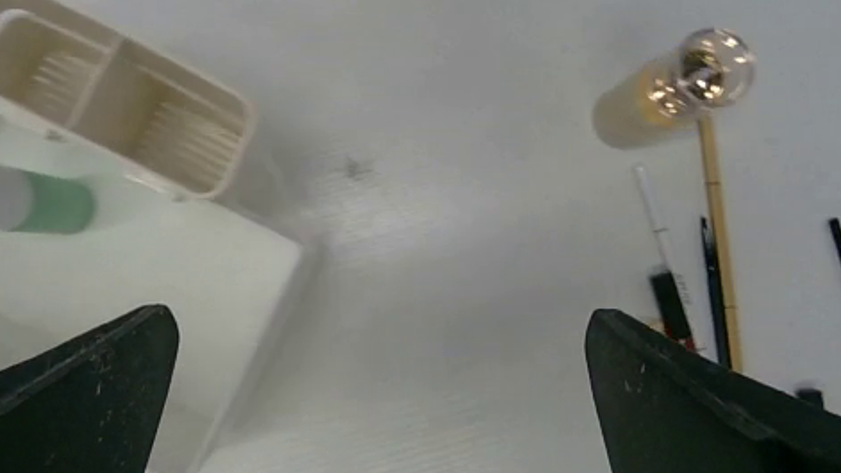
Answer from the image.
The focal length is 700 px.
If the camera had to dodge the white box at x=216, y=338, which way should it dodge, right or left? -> Right.
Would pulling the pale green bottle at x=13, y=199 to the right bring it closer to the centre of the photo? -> Yes.
